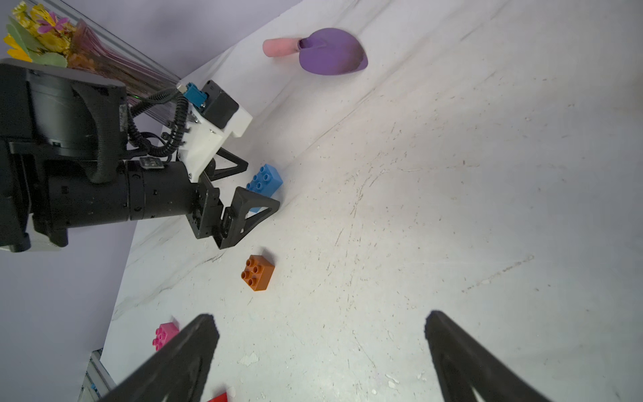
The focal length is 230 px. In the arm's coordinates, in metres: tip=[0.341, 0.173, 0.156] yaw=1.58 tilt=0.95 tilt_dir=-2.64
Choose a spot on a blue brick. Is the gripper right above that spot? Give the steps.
Blue brick: pixel (265, 178)
Going straight down, the gripper lands at: (404, 302)
Offset right in the picture: about -0.166 m
Offset up in the picture: about 0.145 m
Picture right, in the arm's axes = (cos(yaw), sin(yaw)) = (cos(1.58), sin(1.58)) = (-0.009, 1.000)
Picture up, in the arm's axes = (-sin(yaw), cos(yaw)) = (-1.000, -0.009)
Move = offset right * picture right + offset up * picture up = -0.166 * (-0.009, 1.000) + 0.145 * (-1.000, -0.009) = (-0.144, -0.167) m
New position = tip + move = (0.341, 0.173) + (-0.144, -0.167) = (0.197, 0.006) m
Distance to move = sqrt((-0.144)^2 + (-0.167)^2) = 0.221 m
Lined up (within 0.02 m)? 0.221 >= 0.02, so no
